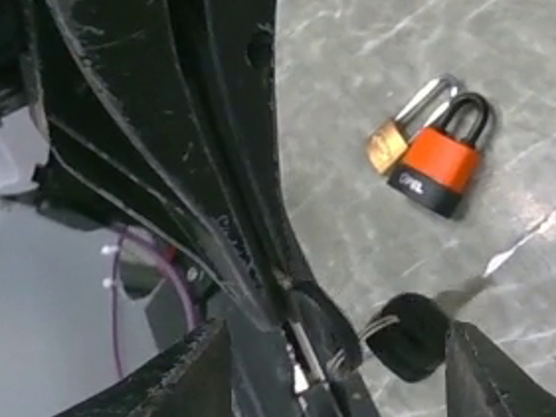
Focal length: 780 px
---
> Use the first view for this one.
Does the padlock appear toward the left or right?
Right.
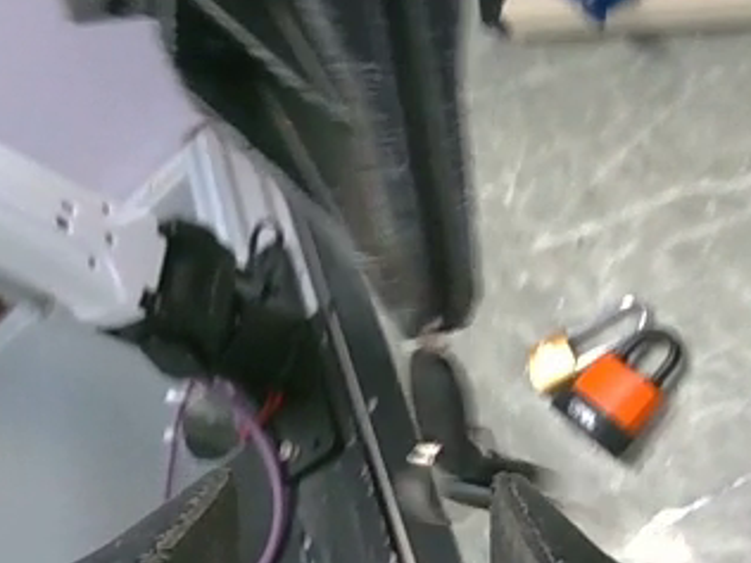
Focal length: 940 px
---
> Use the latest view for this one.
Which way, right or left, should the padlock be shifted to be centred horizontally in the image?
Left.
